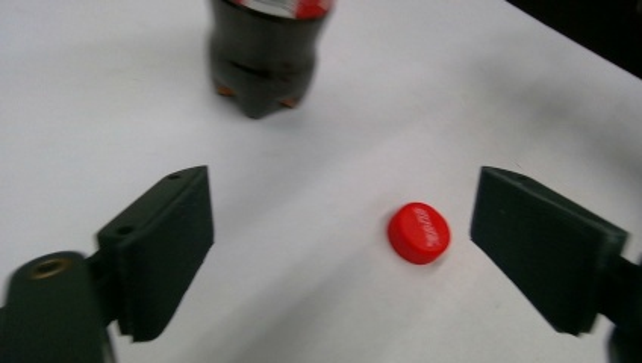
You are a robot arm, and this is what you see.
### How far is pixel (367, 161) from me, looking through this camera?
19.3 centimeters

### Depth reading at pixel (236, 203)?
15.6 centimeters

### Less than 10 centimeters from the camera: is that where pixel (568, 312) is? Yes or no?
Yes

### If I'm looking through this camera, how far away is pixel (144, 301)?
6.5 centimeters

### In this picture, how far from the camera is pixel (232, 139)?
17.7 centimeters

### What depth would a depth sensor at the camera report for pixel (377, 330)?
13.9 centimeters

